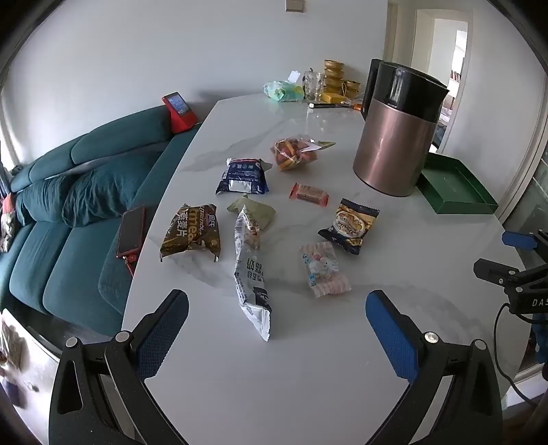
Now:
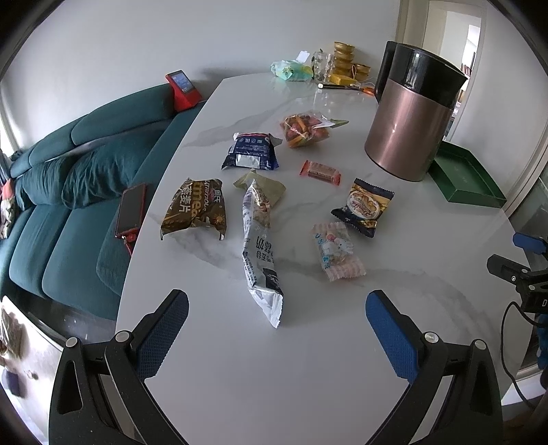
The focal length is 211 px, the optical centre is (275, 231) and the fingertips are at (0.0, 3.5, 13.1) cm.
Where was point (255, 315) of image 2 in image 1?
[247, 328]
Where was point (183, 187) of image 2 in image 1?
[179, 212]
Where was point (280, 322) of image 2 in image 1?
[270, 336]
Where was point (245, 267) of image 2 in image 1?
[236, 286]
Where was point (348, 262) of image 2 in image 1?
[334, 279]
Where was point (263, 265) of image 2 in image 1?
[254, 284]
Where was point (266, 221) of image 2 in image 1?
[256, 244]
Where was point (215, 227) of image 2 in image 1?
[210, 249]
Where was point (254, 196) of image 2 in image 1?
[245, 221]
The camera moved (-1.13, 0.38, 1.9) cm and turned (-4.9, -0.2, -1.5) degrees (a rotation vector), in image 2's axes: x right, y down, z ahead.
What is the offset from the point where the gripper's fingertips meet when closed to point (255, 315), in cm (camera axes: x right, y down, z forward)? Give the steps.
Same point in image 1: (247, 328)
Lens distortion: small
Without the rotation = (247, 328) rotated by (4.9, 0.2, 1.5) degrees = (246, 306)
Disparity in x = 246 − 255 = -9 px, too small to triangulate
Depth by eye ≈ 18.9 cm
Right of the camera ≈ -1.8 cm
Down from the camera ≈ 8.0 cm
From the fingertips = (right, down, depth) − fingertips = (-1.8, 8.0, 18.9) − (0.0, 3.5, 13.1) = (-1.8, 4.5, 5.8) cm
Between the fingers? no
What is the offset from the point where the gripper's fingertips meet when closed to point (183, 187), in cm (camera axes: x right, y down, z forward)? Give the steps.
Same point in image 1: (179, 212)
Lens distortion: small
Without the rotation = (179, 212) rotated by (4.9, 0.2, 1.5) degrees = (180, 191)
Disparity in y = 191 − 187 = 4 px, too small to triangulate
Depth by eye ≈ 23.1 cm
Right of the camera ≈ -11.0 cm
Down from the camera ≈ -5.2 cm
From the fingertips = (right, down, depth) − fingertips = (-11.0, -5.2, 23.1) − (0.0, 3.5, 13.1) = (-11.0, -8.7, 10.0) cm
Between the fingers? no
